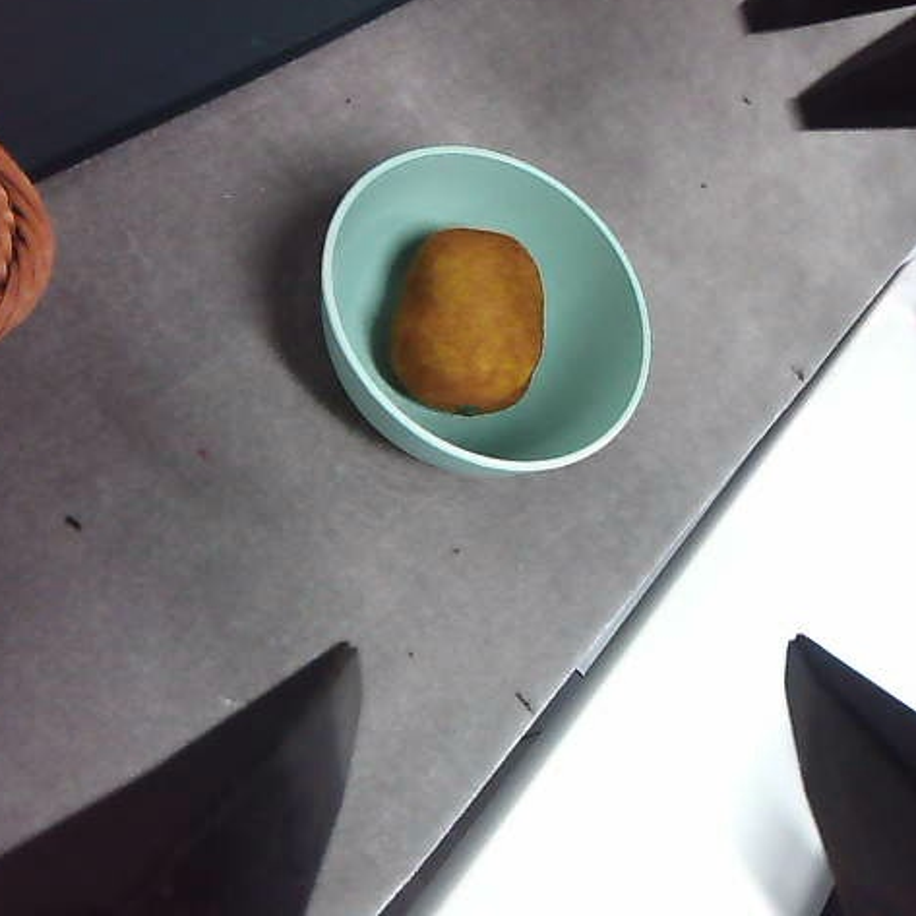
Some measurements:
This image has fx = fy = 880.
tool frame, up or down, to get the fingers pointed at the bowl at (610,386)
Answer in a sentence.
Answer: In the end effector's frame, pointing straight at the bowl at (610,386) requires the gripper to move down.
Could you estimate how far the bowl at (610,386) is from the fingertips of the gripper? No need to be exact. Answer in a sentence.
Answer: The bowl at (610,386) is located 21 cm from the end effector's fingertips.
